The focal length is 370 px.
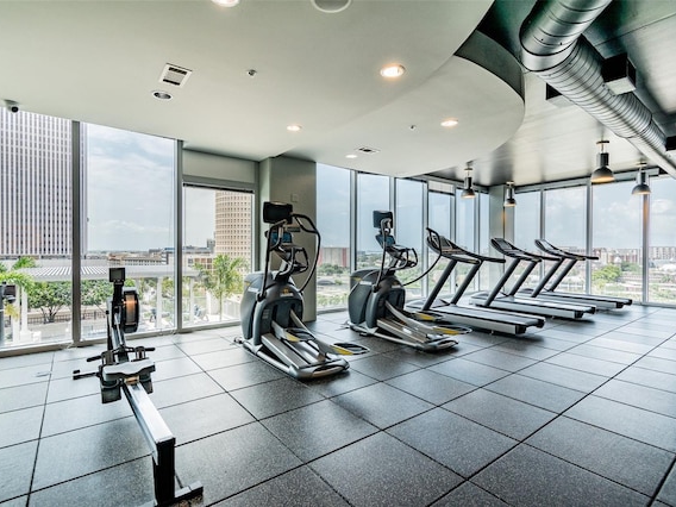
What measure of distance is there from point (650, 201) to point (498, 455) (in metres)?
9.11

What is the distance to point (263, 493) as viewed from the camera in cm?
199

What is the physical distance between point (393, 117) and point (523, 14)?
164cm

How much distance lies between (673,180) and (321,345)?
29.9 ft

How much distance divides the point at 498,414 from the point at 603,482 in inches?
33.9

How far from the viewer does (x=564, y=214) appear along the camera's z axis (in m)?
10.0

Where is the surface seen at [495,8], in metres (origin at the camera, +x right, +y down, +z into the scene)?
(1.23, -1.91, 2.95)

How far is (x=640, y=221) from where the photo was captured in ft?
28.9

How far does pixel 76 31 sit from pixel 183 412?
2906 mm

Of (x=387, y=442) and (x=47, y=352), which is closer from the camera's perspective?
(x=387, y=442)

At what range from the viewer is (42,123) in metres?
4.61

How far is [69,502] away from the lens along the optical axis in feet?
6.20

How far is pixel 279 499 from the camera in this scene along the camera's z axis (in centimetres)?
194

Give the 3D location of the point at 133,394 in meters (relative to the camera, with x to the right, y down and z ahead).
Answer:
(-1.38, 0.95, 2.46)

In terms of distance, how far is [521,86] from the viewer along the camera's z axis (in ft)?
12.7

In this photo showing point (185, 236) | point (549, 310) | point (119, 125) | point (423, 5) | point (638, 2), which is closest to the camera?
point (423, 5)

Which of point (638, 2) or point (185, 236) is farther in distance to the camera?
point (185, 236)

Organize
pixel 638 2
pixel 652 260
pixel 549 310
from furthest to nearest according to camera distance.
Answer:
1. pixel 652 260
2. pixel 549 310
3. pixel 638 2

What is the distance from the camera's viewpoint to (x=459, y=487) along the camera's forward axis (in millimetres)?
2085

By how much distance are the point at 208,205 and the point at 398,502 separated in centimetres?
523

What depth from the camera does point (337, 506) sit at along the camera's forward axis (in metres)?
1.90

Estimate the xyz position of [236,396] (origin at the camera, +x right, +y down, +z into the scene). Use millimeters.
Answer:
(-907, 1273, 3262)

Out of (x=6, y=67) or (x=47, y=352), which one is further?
(x=47, y=352)
